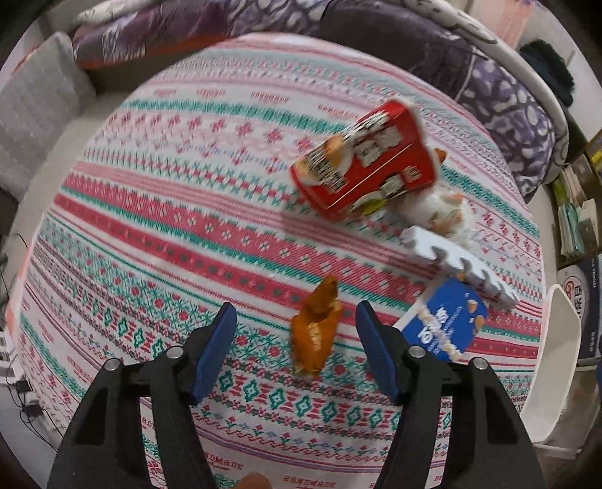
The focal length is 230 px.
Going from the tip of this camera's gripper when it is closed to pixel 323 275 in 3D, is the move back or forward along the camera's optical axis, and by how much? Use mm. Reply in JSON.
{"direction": "forward", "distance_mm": 24}

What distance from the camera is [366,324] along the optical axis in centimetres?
10.3

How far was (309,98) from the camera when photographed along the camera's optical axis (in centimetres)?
20.0

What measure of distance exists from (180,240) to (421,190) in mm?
177

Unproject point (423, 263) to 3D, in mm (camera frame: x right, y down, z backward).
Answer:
(81, 9, -131)

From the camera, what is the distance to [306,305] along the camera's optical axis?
0.456ft

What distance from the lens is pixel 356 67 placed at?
0.232m

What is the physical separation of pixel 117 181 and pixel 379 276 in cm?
24.8

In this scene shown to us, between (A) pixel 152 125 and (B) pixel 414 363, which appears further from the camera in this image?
(A) pixel 152 125

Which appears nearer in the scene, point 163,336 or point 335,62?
point 163,336

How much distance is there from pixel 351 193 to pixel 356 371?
0.376 ft

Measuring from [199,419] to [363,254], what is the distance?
167 millimetres

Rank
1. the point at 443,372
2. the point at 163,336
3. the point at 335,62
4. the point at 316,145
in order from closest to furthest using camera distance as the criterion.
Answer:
1. the point at 443,372
2. the point at 163,336
3. the point at 316,145
4. the point at 335,62

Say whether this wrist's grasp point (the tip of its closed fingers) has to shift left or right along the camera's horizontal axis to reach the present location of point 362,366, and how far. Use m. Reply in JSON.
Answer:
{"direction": "right", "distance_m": 0.044}

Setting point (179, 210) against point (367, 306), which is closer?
point (367, 306)

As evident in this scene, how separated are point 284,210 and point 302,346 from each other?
0.311 feet

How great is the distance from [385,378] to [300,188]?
0.112 meters

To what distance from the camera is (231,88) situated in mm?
205

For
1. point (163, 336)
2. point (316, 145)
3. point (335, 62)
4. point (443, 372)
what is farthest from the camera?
point (335, 62)

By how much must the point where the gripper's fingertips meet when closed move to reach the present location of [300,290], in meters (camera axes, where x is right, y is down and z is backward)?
(0.003, -0.008, -0.020)

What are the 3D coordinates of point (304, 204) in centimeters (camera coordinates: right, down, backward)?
(0.6, -3.3, -16.9)

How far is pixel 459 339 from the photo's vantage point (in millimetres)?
127

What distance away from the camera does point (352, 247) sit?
161mm

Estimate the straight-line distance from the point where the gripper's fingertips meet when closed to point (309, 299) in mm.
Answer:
11

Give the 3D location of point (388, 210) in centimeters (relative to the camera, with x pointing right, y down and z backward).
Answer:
(7.3, -3.0, -17.2)

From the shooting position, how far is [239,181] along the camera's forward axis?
0.172m

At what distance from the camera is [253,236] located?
16.0 centimetres
